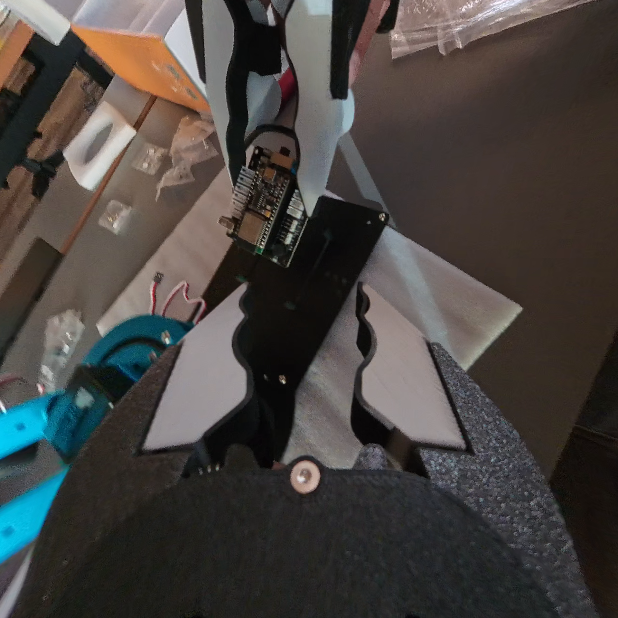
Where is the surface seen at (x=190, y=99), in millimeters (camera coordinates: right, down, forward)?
(-148, -260, 322)

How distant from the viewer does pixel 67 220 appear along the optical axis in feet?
1.355

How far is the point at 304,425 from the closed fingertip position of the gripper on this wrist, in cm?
10.8

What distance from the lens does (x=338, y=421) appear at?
185 mm

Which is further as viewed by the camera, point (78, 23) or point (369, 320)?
point (78, 23)

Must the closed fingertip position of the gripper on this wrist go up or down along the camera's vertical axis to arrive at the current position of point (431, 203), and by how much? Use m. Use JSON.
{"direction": "up", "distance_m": 0.068}

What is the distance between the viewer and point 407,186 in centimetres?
21.3

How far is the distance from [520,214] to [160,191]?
384 millimetres

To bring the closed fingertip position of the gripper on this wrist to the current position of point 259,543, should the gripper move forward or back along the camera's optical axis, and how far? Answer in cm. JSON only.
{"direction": "back", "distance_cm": 11.0}

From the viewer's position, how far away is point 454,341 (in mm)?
172

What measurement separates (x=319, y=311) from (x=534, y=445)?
15.3 centimetres

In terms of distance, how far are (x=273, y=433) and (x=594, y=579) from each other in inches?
10.04

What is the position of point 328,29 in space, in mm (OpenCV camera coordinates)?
(9, -123, 114)

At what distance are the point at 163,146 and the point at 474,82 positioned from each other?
374 millimetres

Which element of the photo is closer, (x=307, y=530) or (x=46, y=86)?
(x=307, y=530)

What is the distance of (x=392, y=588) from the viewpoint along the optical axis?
1.53 inches

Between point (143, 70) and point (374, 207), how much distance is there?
375 millimetres

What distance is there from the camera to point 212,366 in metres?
0.081

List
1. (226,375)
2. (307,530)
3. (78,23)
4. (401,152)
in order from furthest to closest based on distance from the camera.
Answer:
(78,23) → (401,152) → (226,375) → (307,530)

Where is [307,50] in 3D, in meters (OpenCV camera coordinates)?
(-0.001, -0.122, 0.122)

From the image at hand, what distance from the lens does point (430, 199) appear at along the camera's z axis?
0.669ft

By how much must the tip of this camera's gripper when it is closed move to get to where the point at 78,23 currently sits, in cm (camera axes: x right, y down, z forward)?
(-33.2, -39.6, 22.1)

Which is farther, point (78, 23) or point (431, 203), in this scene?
point (78, 23)

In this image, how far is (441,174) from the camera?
0.675 feet

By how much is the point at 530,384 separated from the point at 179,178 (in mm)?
398

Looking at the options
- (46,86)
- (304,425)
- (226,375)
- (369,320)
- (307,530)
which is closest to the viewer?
(307,530)

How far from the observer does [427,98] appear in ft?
0.743
